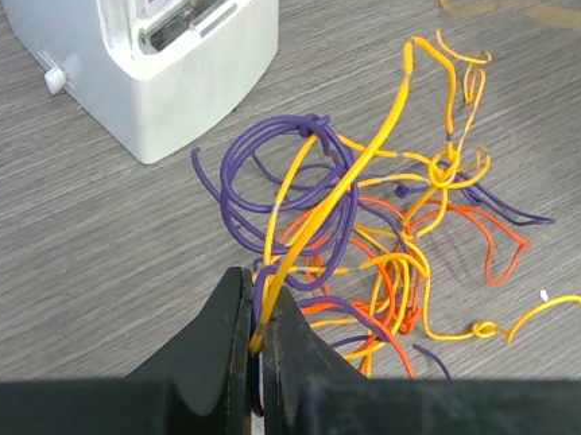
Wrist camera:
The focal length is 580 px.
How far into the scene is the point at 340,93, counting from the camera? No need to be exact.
It's 30 centimetres away.
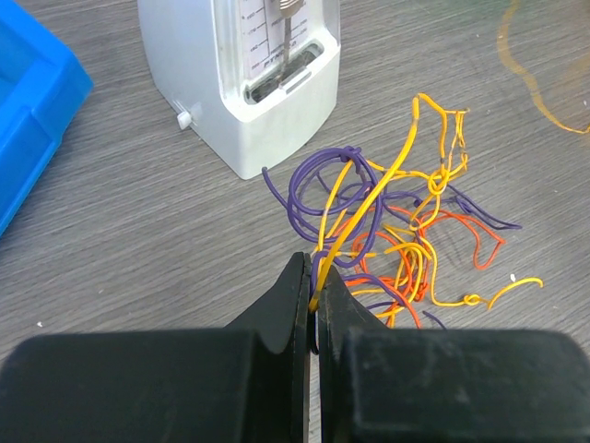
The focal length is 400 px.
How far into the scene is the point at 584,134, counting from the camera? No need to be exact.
It's 31 centimetres away.
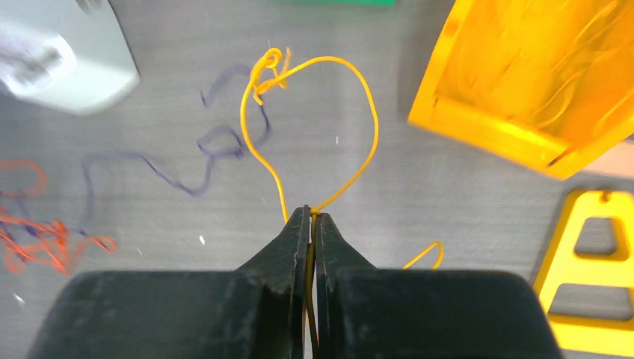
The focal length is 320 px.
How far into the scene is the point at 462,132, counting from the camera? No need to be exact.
It's 24 centimetres away.
